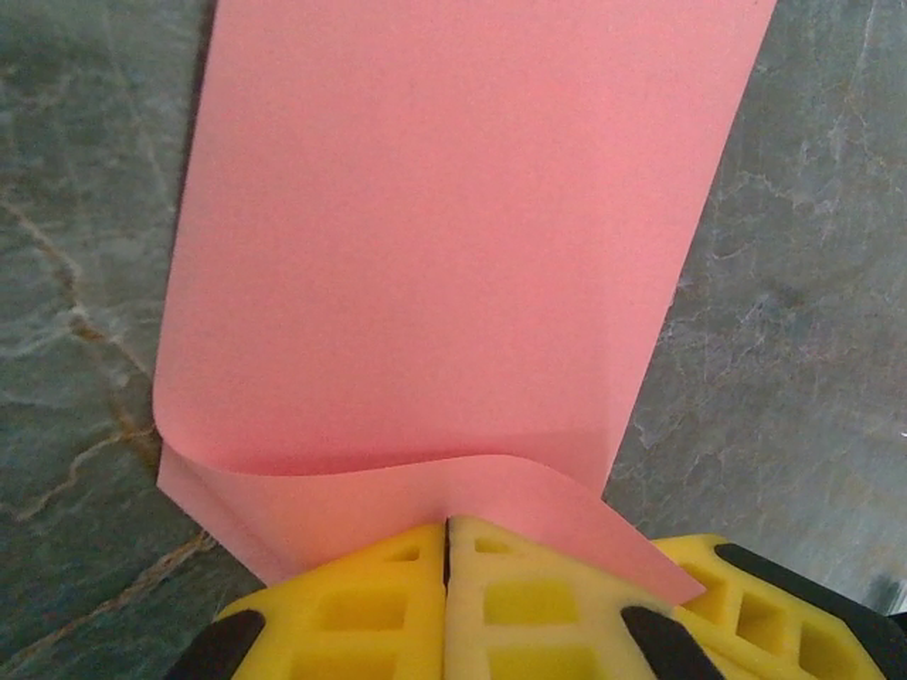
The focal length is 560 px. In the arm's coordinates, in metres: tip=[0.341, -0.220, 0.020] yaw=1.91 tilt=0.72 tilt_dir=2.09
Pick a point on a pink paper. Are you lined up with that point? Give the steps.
Pink paper: at (445, 194)
Going straight down, the gripper lands at: (427, 526)
Offset right in the picture ≈ 0.005 m
Offset up in the picture ≈ 0.057 m
Picture right, in the arm's axes = (cos(yaw), sin(yaw)) = (cos(1.91), sin(1.91)) = (-0.333, 0.943)
Picture up, in the arm's axes = (-sin(yaw), cos(yaw)) = (-0.943, -0.333)
Move = offset right × picture right + offset up × picture up = 0.005 × (-0.333, 0.943) + 0.057 × (-0.943, -0.333) = (-0.055, -0.014) m
Target = tip + move = (0.341, -0.220) + (-0.055, -0.014) = (0.286, -0.234) m
Distance to move = √((-0.055)² + (-0.014)²) = 0.057 m
Lined up (within 0.02 m)? 0.057 ≥ 0.02, so no
